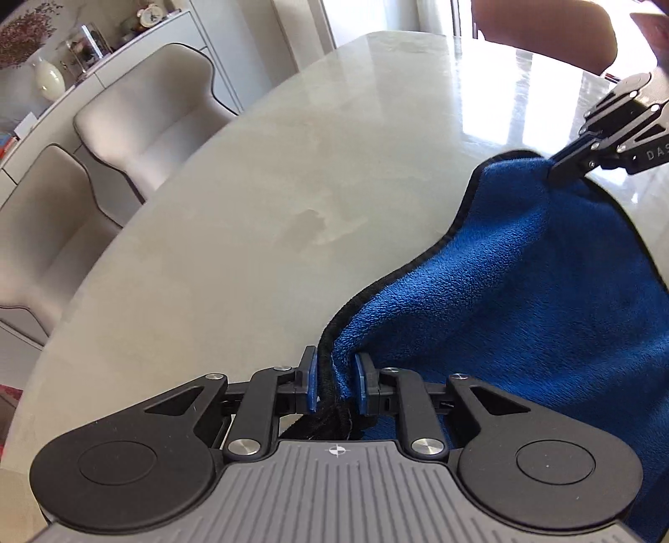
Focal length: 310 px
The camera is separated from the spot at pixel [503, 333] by 0.158 m.
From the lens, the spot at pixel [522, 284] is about 0.168 m away.
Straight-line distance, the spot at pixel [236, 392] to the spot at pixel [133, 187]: 0.898 m.
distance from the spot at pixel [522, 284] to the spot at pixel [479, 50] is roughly 0.457 m
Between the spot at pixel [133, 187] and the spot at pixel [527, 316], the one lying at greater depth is the spot at pixel [133, 187].
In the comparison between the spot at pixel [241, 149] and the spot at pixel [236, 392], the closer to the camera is the spot at pixel [236, 392].
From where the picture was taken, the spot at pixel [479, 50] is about 0.375 m away.
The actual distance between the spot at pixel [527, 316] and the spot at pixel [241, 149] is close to 0.333 m.
